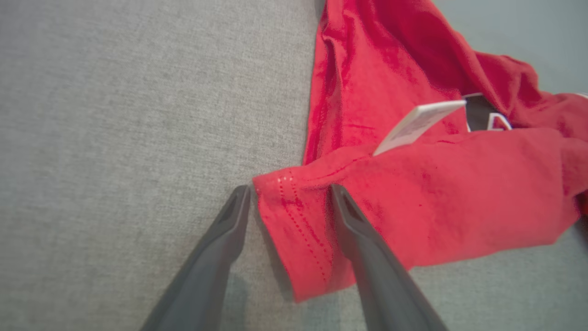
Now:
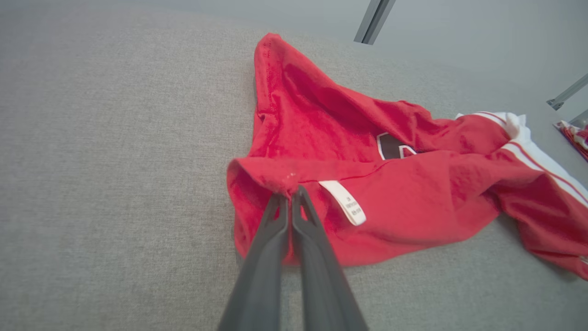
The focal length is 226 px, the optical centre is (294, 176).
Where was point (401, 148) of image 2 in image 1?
[492, 116]
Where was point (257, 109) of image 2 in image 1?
[323, 28]
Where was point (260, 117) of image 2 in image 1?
[325, 40]
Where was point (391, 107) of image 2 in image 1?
[492, 61]
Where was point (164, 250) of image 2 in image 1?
[186, 191]
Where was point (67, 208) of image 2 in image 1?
[52, 110]
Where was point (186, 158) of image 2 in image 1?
[225, 73]
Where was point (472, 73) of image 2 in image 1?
[543, 57]
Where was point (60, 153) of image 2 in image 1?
[52, 34]
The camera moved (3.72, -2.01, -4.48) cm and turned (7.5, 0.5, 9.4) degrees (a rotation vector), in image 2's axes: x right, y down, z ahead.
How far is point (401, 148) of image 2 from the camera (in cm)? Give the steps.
In image 1: (492, 116)
Lens distortion: too large to triangulate
Depth by eye ~ 21.7 cm
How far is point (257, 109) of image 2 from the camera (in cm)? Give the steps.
In image 1: (323, 28)
Lens distortion: small
Corrected for the turn = (323, 28) rotated by (-7.5, -0.5, -9.4) degrees = (299, 65)
Disparity in y = 65 - 109 = -44 px
Pixels from centre = 65 - 176 = -111 px
Depth = (focal length * move down - pixels from centre * move ahead) / disparity = (226 * (-2.01) - (-111) * (-4.48)) / (-44) = (-454.26 - 497.28) / (-44) = -951.54 / (-44) = 21.6 cm
